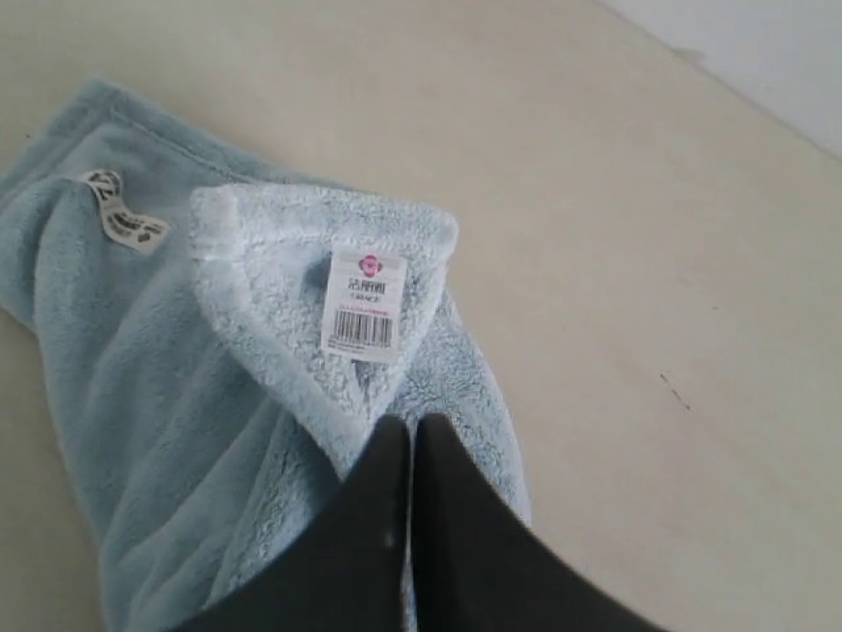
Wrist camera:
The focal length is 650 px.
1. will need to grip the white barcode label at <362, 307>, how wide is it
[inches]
About 1.2in, judging by the image.
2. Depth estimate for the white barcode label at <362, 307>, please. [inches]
Roughly 9.9in.
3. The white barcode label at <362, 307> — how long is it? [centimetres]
It measures roughly 4.5cm.
